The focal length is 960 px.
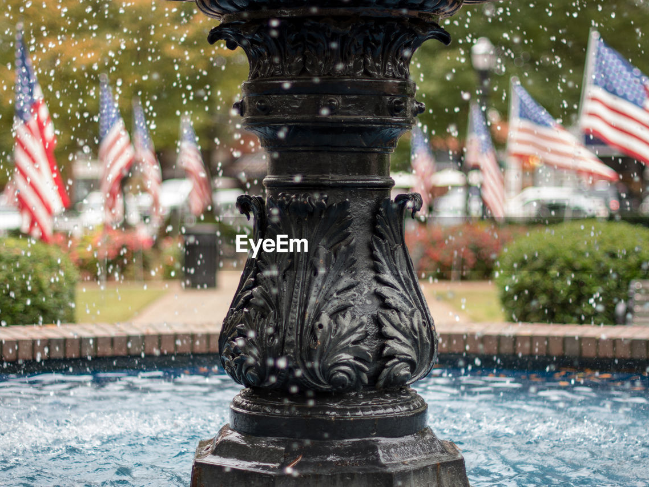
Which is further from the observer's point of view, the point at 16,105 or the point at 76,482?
the point at 16,105

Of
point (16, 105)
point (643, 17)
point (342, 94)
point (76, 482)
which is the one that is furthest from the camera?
point (643, 17)

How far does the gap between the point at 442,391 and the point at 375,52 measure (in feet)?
11.0

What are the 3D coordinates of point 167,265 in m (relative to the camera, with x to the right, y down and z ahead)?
(-2.94, 0.41, 18.03)

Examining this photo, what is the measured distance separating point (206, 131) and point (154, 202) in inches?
375

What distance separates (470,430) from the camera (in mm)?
5384

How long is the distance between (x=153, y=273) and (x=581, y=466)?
1431 centimetres

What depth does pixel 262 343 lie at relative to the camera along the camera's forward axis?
3581mm

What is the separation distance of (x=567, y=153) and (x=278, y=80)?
12.0 metres

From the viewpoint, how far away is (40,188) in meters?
11.6

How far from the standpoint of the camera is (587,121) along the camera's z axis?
12183mm

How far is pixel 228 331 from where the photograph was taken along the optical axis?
372cm

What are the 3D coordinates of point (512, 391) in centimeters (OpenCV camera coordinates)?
(125, 99, 639)

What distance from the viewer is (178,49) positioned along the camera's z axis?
2392 cm

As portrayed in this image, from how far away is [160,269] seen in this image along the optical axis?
1837 centimetres

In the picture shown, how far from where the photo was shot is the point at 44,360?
6945mm

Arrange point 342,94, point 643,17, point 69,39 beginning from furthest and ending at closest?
point 643,17 > point 69,39 > point 342,94

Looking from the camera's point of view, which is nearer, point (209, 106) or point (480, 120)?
point (480, 120)

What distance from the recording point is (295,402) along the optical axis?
3.57 metres

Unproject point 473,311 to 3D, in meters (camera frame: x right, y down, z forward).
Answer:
(1.88, 0.86, 12.16)

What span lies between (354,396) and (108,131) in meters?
13.4

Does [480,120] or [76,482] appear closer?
[76,482]

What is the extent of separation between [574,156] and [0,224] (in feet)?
80.5
